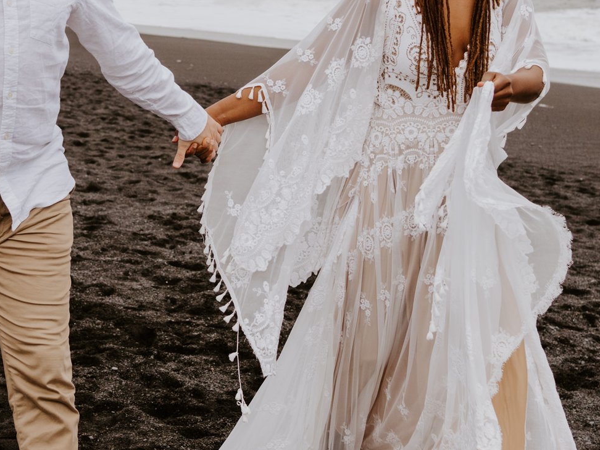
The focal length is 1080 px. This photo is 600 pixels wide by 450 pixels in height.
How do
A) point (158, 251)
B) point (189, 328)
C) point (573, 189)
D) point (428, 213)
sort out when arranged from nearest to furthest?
point (428, 213) → point (189, 328) → point (158, 251) → point (573, 189)

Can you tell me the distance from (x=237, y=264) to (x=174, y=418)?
0.90 m

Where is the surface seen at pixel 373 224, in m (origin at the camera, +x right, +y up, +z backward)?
(0.23, 0.01, -3.47)

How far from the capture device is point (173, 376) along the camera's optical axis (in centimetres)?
460

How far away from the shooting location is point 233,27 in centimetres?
2480

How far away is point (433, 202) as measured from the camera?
10.6ft

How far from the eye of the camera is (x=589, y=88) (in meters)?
15.5

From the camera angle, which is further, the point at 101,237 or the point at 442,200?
the point at 101,237

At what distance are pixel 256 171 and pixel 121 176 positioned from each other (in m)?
4.68

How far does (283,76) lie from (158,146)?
20.1ft

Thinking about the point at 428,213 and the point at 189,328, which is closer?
the point at 428,213

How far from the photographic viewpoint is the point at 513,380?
10.8 ft

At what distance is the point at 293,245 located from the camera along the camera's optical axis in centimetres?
359

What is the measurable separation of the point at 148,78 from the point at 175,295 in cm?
267

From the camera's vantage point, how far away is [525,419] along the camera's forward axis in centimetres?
336

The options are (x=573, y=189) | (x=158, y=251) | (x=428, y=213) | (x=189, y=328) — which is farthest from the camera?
(x=573, y=189)

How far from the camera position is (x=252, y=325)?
11.7ft

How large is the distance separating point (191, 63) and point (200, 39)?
4.49m

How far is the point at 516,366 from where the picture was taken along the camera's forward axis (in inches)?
130

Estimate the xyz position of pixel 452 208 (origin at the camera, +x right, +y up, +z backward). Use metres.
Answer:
(0.44, 0.05, -3.26)

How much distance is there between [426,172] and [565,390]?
176 centimetres

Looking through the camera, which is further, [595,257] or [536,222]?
[595,257]

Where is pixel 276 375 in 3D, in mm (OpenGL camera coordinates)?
(-81, -473, -3508)
